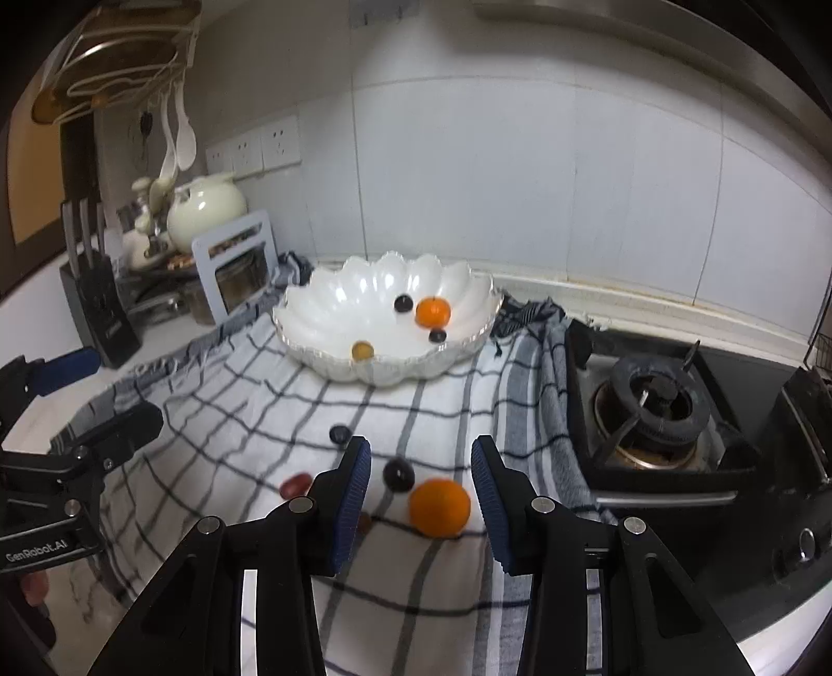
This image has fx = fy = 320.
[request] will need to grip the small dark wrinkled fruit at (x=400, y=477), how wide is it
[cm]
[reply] Around 2.5 cm, I'd say.
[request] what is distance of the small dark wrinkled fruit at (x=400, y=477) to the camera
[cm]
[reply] Approximately 23.7 cm.
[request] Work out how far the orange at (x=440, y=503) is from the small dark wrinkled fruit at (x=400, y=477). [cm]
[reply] It comes to 4.6 cm.
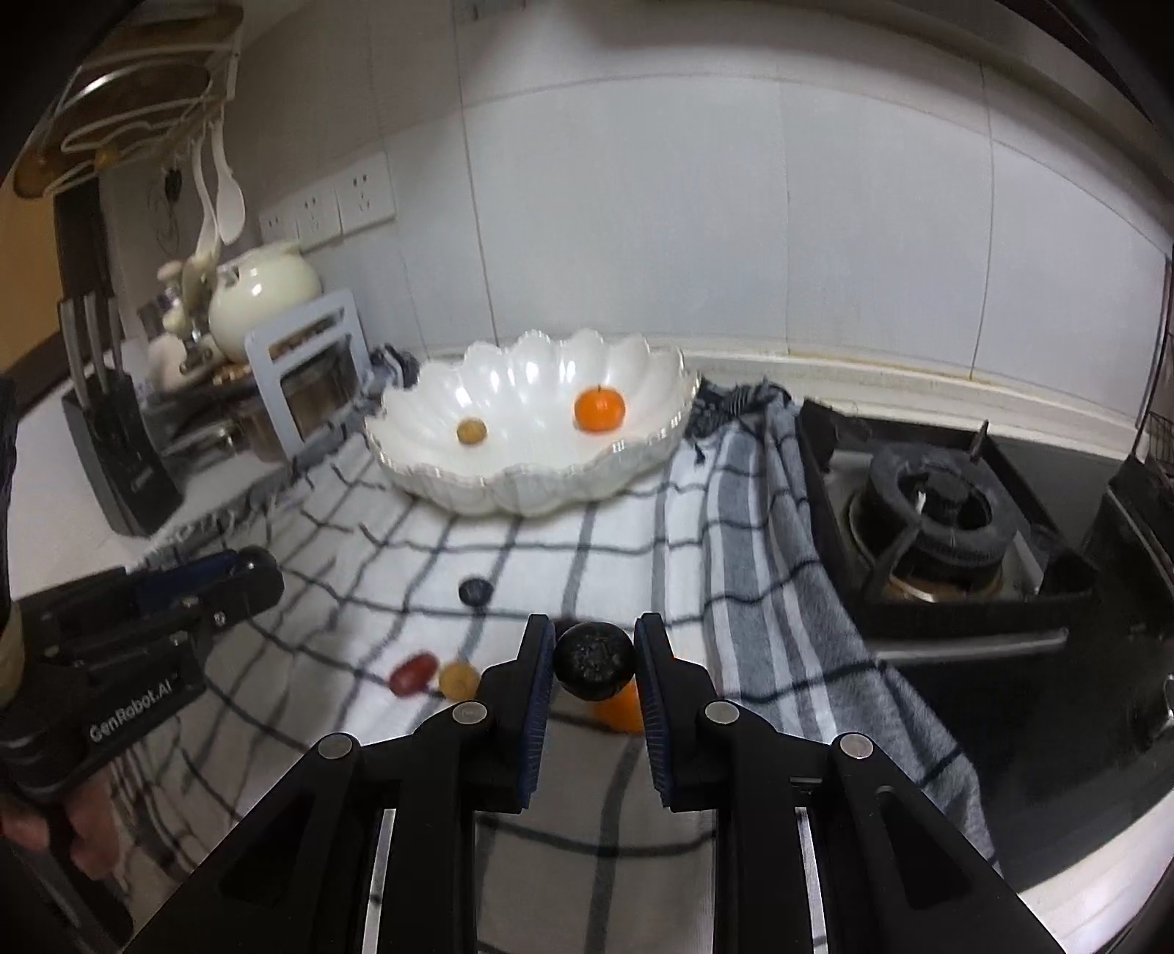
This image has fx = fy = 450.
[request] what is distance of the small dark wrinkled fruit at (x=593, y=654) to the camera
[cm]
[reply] Approximately 10.8 cm.
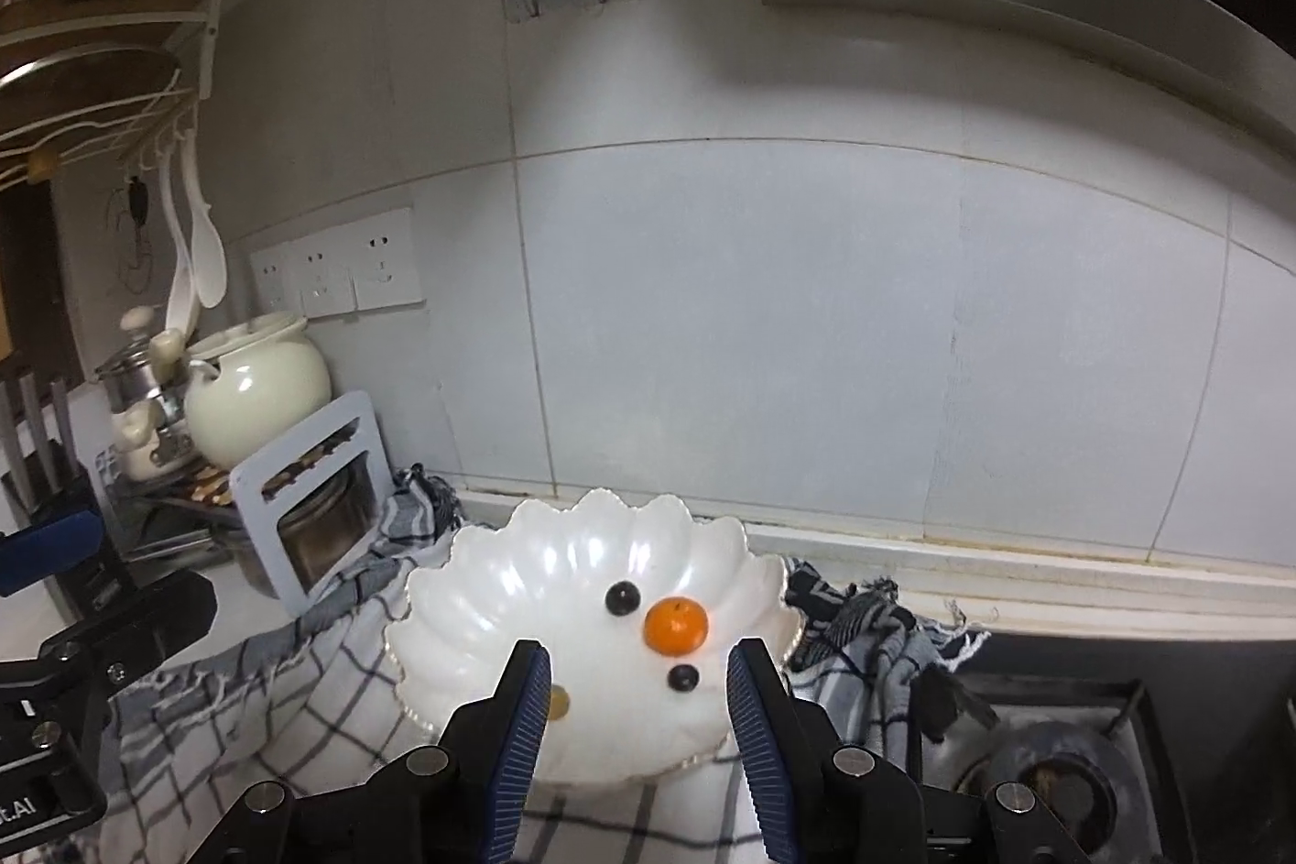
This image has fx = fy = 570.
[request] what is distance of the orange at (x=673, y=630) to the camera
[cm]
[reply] Approximately 39.6 cm.
